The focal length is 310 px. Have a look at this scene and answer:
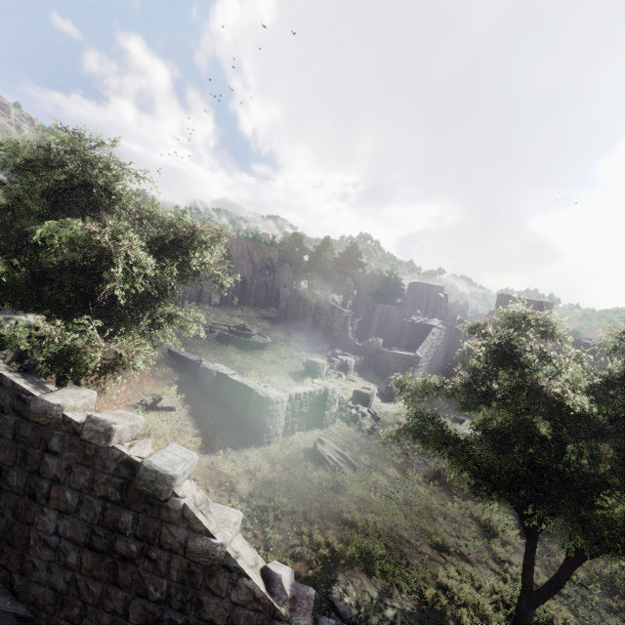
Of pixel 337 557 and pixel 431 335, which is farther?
pixel 431 335

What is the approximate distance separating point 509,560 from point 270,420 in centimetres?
1115

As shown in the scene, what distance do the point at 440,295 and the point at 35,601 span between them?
4836cm

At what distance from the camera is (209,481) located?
1183cm

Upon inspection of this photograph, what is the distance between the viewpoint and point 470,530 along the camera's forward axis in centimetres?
1346

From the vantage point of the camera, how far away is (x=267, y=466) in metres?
13.4

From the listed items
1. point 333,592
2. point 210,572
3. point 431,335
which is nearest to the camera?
point 210,572

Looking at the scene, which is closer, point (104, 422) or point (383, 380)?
point (104, 422)

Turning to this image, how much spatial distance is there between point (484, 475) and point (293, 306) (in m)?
33.9

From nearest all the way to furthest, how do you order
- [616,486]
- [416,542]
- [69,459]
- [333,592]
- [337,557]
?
1. [69,459]
2. [616,486]
3. [333,592]
4. [337,557]
5. [416,542]

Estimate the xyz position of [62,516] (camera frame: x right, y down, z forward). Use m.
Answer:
(-4.57, 3.73, 5.72)

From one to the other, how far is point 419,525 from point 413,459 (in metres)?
4.90

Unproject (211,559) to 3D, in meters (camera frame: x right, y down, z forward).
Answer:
(-1.69, 4.12, 5.22)

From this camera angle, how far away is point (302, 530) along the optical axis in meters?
10.8

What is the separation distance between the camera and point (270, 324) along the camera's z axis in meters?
39.9

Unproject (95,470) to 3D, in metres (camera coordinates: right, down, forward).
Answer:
(-3.91, 2.84, 5.62)

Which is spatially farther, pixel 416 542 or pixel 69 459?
pixel 416 542

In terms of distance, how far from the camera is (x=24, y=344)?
618cm

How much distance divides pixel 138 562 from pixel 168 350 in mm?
18194

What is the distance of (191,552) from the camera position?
5277mm

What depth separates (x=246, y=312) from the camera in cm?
4291

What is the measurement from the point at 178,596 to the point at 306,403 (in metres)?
12.3

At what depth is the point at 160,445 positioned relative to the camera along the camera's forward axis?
41.9 ft
